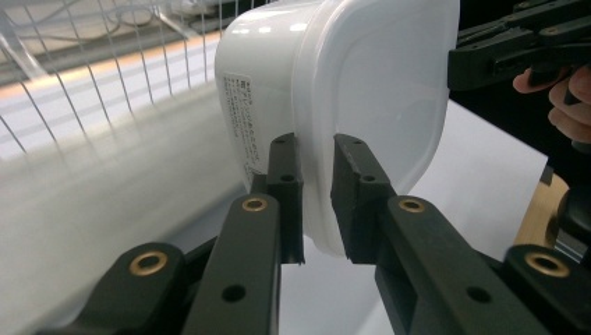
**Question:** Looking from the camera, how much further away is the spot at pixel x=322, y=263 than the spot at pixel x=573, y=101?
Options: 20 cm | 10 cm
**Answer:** 10 cm

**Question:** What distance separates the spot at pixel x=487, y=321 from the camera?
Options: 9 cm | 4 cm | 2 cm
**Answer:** 4 cm

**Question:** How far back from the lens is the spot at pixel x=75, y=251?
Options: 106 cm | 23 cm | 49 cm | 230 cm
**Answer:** 23 cm

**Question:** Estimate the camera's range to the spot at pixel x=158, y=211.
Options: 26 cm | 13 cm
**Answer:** 26 cm

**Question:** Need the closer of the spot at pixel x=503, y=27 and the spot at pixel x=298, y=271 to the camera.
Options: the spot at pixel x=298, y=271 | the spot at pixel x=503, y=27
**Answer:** the spot at pixel x=503, y=27

